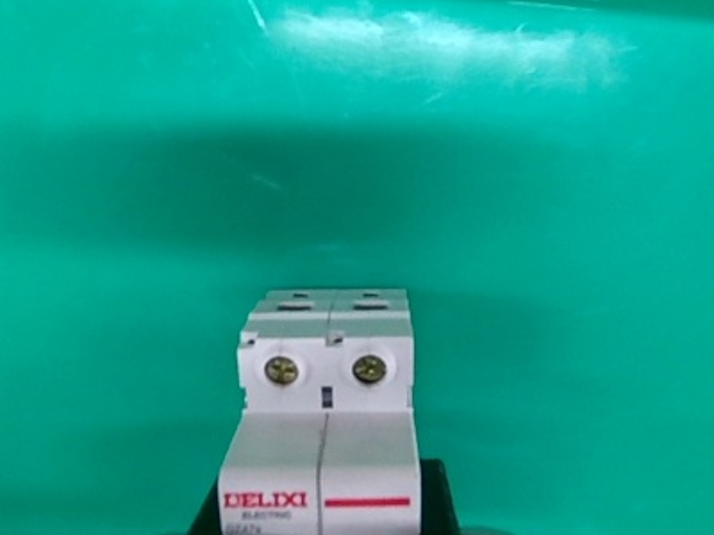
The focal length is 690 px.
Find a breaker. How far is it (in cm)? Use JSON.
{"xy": [320, 480], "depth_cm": 12.5}
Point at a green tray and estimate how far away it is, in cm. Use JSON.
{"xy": [145, 74], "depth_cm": 16.9}
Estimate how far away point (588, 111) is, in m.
0.169
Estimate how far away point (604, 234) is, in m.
0.176
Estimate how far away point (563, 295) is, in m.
0.181
